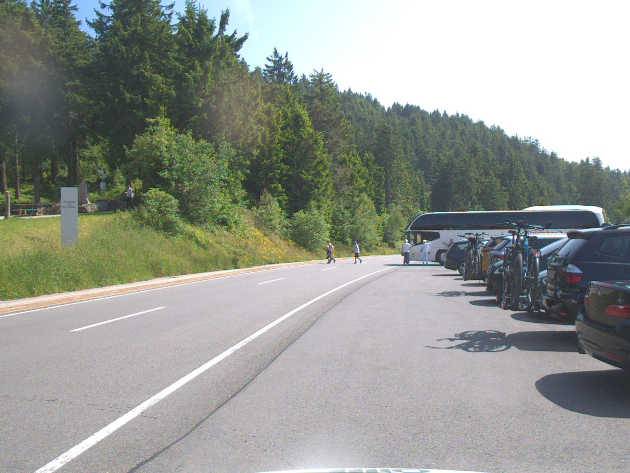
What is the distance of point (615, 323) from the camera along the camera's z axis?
234 inches

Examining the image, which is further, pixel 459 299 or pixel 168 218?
pixel 168 218

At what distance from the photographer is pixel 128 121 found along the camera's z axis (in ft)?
182

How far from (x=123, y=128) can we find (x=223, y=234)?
15.7 metres

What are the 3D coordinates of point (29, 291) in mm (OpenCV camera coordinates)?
(-8996, 1640, 20521)

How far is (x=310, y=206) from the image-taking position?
67.4 meters

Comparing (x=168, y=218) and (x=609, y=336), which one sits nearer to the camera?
(x=609, y=336)

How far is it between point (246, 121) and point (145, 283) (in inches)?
1509

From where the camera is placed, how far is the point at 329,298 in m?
16.4

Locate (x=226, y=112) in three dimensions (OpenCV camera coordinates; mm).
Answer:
(-7107, -9452, 51349)

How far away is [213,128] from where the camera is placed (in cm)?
5002

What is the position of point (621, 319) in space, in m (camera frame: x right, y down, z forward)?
(2.90, 0.74, 5.89)

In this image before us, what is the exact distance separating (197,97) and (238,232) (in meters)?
10.1

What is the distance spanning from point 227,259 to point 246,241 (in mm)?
8320

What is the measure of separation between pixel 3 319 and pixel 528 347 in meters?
11.3

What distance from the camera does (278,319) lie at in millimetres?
12153

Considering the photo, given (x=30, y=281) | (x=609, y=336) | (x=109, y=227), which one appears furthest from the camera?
(x=109, y=227)

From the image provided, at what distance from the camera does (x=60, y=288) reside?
22315 millimetres

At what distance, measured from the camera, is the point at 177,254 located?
34033 millimetres

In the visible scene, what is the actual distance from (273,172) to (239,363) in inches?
2347

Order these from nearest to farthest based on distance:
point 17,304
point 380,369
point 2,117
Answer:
point 380,369 < point 17,304 < point 2,117

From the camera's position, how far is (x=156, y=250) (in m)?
31.6

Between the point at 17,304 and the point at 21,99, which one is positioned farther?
the point at 21,99
